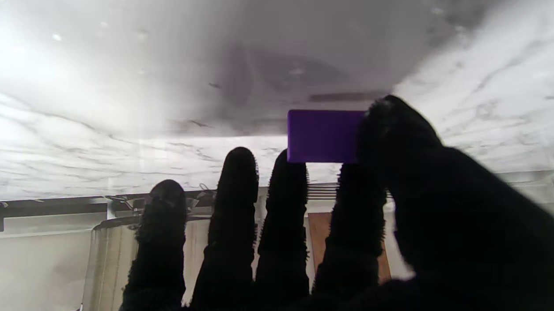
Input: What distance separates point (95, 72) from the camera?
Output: 70 mm
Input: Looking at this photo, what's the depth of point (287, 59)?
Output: 73 mm
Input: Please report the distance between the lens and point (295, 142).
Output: 90 mm
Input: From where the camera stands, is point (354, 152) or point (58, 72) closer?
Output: Point (58, 72)
